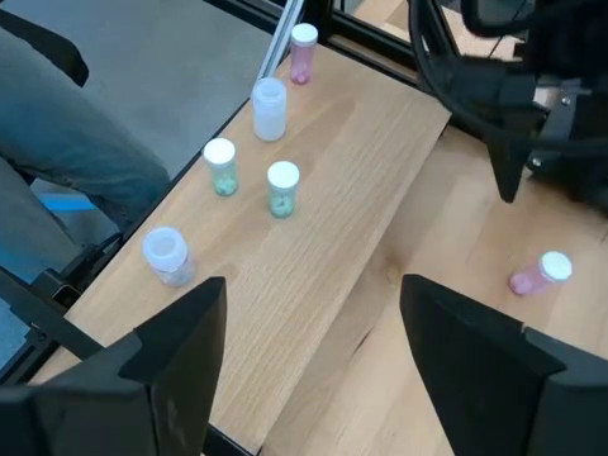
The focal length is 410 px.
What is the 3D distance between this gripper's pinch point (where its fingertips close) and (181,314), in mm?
43

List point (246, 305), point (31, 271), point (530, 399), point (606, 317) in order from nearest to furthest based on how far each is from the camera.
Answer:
point (530, 399) → point (246, 305) → point (606, 317) → point (31, 271)

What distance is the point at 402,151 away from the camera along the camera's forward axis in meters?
0.43

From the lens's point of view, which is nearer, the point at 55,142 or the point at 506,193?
the point at 506,193

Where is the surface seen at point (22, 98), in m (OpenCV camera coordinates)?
(-0.500, -0.230, 0.690)

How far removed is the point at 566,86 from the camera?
25.8 centimetres

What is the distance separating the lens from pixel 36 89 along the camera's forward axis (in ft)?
2.31

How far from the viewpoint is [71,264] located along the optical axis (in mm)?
362

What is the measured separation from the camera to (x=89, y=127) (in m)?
0.78

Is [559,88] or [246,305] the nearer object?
[559,88]

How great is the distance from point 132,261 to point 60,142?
1.777 ft

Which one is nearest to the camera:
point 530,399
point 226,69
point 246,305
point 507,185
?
point 530,399

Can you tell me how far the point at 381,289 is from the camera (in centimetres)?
41.6

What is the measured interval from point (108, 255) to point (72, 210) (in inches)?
42.14

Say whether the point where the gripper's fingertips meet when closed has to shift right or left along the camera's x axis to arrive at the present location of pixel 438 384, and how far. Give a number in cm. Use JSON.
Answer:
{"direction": "right", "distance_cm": 2.4}

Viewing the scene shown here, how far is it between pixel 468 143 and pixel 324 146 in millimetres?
190

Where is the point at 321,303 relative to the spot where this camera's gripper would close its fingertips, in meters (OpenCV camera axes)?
(0.009, 0.048, 0.250)

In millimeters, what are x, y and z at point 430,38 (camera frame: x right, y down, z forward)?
(131, -198, 427)

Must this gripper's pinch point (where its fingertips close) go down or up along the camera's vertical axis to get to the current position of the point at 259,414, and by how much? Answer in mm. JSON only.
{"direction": "down", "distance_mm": 129}

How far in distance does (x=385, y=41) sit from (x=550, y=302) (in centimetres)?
36.9

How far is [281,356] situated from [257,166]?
0.19 metres

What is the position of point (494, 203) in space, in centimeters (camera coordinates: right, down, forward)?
(21.5, -2.8, 46.7)

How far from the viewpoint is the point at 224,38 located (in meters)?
1.69

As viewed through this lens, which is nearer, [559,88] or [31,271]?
[559,88]

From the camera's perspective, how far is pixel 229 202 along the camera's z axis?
394 millimetres

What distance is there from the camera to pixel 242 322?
0.35 meters

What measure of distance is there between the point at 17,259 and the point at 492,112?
2.603 ft
